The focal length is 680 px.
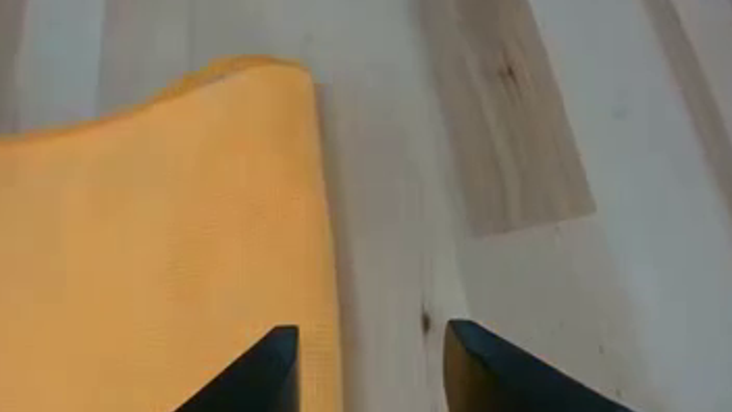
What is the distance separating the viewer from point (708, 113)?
0.225m

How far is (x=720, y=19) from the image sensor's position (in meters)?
0.241

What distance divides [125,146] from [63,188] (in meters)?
0.031

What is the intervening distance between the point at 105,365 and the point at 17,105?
0.464 feet

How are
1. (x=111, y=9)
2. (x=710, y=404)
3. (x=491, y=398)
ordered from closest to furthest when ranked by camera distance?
(x=491, y=398) → (x=710, y=404) → (x=111, y=9)

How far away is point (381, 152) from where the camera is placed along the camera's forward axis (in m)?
0.243

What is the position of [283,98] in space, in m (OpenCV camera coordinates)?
(-0.032, -0.041, 0.258)

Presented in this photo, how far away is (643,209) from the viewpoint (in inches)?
8.43

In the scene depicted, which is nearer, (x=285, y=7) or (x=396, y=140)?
(x=396, y=140)

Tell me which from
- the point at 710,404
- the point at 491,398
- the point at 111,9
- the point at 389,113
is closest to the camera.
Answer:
the point at 491,398

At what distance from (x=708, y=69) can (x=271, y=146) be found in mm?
150

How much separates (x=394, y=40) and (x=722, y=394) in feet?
0.536

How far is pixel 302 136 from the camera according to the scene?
24.9 cm

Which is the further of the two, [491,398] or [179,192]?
[179,192]

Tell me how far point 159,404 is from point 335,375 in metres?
0.060

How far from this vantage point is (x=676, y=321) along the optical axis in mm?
196

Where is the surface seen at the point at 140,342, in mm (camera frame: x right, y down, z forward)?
(-79, 47, 226)

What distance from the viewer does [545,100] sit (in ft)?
0.786

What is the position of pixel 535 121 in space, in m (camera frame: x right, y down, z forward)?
(0.057, -0.028, 0.236)

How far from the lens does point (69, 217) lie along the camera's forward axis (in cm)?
25.8

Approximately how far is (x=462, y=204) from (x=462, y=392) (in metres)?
0.136

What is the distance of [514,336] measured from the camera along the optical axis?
0.665 feet

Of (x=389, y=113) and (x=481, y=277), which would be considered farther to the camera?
(x=389, y=113)
